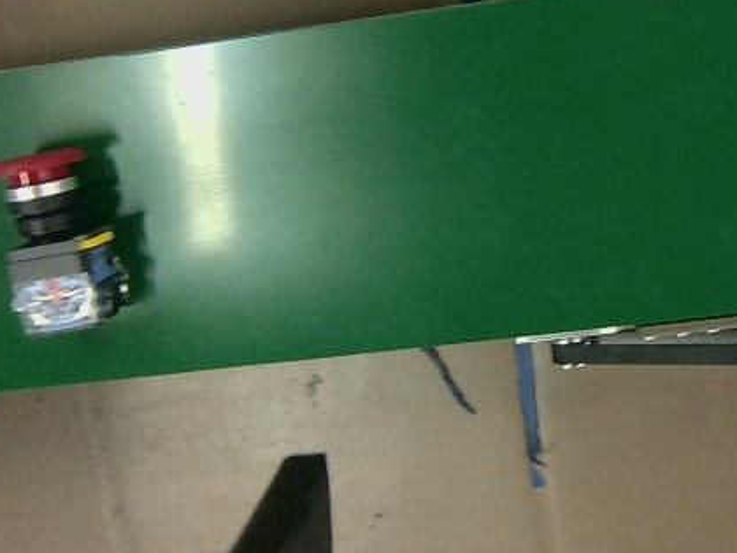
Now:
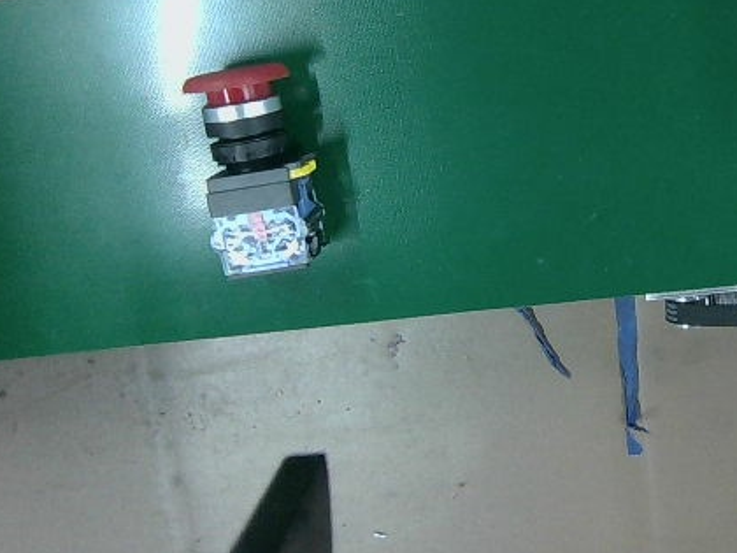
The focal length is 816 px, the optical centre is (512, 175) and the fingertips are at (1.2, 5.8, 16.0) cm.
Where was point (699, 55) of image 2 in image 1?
[548, 125]
